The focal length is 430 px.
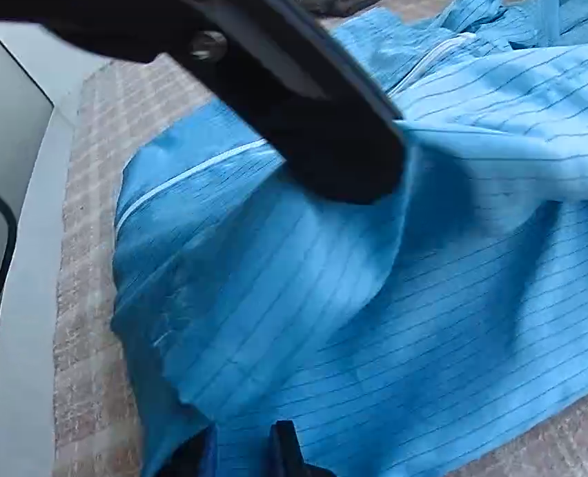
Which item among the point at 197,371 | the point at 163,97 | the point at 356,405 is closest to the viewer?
the point at 197,371

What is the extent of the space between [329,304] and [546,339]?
0.09 m

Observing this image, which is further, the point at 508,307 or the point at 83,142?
the point at 83,142

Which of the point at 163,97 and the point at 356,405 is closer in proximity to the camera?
the point at 356,405

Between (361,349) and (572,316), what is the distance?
0.08 metres

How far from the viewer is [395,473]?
4.67 inches

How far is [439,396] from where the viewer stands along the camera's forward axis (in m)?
0.13

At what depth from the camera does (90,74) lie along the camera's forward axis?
0.72 meters

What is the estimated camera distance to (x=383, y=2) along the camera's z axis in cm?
43.3

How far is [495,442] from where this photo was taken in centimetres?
11.8

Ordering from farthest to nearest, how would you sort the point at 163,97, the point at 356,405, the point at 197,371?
the point at 163,97 → the point at 356,405 → the point at 197,371

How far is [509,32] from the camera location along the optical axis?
0.822 ft

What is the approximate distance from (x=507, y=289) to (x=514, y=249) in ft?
0.05

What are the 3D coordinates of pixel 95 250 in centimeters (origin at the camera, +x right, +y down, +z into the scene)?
(-14.6, 0.5, 29.2)

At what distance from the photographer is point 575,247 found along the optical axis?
0.13m

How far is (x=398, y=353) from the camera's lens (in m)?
0.13

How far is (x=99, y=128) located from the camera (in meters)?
0.47

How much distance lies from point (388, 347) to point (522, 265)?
0.06 meters

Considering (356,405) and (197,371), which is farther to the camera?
(356,405)

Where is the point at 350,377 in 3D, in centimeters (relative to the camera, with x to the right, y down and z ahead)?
(1.9, 4.4, 13.1)

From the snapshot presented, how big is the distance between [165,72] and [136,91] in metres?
0.05

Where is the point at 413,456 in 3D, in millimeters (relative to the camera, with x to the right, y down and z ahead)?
(40, 68, 120)

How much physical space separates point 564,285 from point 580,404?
4.4 centimetres
